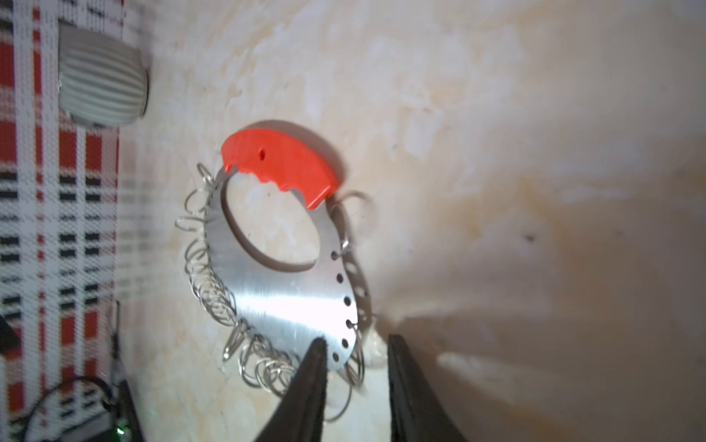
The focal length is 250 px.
3D dist the spot at pixel [307, 369] to the spot at pixel [503, 367]: 60 millimeters.
point-to-point distance the spot at pixel [434, 137]–the spot at pixel [72, 88]: 414 millimeters.
far object the spot at pixel [503, 367] vs the spot at pixel [400, 280]: The spot at pixel [400, 280].
the spot at pixel [434, 137] depth estimate: 89 millimeters.
closest to lens, the spot at pixel [157, 190] or the spot at pixel [532, 382]: The spot at pixel [532, 382].
range delta the spot at pixel [72, 88] minus the spot at pixel [307, 369]: 205 millimeters.
the spot at pixel [157, 190] to the spot at pixel [400, 280] straight line: 344 millimeters.
